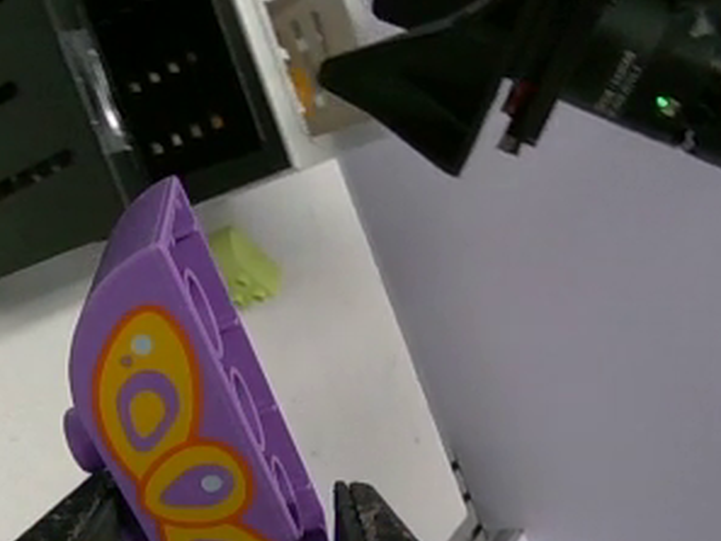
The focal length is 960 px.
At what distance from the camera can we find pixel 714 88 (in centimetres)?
39.2

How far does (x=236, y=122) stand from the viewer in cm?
42.1

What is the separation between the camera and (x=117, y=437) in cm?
11.8

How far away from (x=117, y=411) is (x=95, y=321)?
12 millimetres

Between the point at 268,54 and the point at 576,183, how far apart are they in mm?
325

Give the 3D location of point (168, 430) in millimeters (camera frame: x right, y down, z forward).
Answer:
(-24, 20, 118)

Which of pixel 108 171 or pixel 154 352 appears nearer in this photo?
pixel 154 352

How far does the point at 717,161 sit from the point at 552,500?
17.43 inches

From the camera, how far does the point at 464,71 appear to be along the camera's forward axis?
0.399 meters

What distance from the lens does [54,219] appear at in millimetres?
362

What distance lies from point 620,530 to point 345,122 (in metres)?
0.441

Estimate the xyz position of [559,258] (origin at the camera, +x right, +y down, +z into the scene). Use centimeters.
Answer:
(14.4, -0.7, 71.9)

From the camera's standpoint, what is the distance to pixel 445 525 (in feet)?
2.352

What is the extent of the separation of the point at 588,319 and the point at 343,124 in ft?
0.980

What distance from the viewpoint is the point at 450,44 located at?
0.395m

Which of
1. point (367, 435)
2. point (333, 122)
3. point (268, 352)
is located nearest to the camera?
point (333, 122)

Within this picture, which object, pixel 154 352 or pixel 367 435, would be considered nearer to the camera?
pixel 154 352

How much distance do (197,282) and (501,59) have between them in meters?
0.280

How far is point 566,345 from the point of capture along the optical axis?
2.417ft

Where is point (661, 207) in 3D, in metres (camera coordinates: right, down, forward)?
(0.202, -0.041, 0.677)

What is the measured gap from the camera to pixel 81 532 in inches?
4.33

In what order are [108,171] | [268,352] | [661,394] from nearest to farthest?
1. [108,171]
2. [268,352]
3. [661,394]

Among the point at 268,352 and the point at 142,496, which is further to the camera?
the point at 268,352
